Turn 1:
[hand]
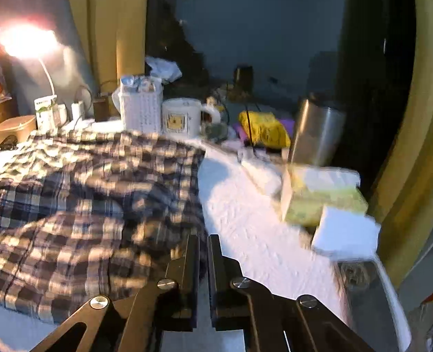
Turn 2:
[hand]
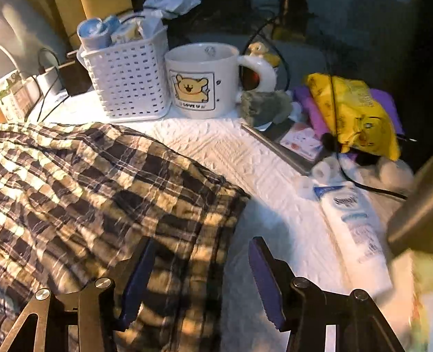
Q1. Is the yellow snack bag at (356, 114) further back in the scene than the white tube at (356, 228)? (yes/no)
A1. yes

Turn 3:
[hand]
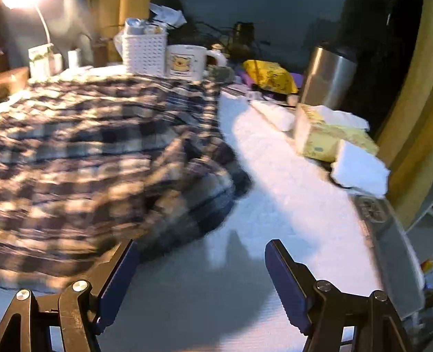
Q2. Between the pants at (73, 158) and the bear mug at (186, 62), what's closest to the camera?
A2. pants

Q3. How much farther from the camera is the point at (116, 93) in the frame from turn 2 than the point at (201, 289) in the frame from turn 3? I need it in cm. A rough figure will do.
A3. 10

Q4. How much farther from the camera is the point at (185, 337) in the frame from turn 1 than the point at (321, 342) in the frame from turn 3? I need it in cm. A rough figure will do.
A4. 10

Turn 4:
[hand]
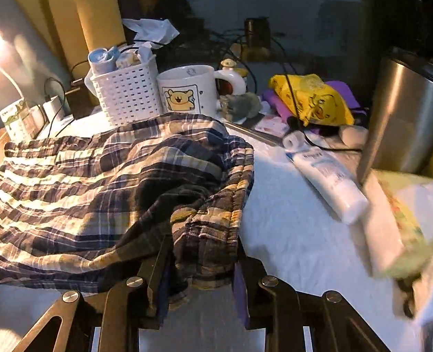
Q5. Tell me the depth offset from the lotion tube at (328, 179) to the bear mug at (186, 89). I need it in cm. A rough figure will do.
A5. 11

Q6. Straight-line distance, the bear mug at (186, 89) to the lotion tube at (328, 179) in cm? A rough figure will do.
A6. 23

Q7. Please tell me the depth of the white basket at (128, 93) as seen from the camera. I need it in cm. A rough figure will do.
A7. 28

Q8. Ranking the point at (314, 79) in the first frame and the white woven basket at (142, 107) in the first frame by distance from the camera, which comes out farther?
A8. point at (314, 79) in the first frame

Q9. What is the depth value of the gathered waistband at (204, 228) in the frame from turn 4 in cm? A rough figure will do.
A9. 10

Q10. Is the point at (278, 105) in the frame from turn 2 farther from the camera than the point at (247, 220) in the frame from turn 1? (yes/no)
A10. no

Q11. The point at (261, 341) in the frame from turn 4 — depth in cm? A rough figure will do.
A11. 11

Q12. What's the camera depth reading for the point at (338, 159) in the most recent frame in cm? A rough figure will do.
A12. 24

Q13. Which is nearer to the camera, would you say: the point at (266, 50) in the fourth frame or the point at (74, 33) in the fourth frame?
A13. point at (74, 33) in the fourth frame

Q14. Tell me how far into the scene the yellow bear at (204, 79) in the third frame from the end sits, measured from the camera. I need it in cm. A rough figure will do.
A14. 23

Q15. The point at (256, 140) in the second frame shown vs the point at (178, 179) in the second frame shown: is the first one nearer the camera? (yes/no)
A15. no

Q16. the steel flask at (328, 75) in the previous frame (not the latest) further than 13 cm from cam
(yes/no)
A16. yes

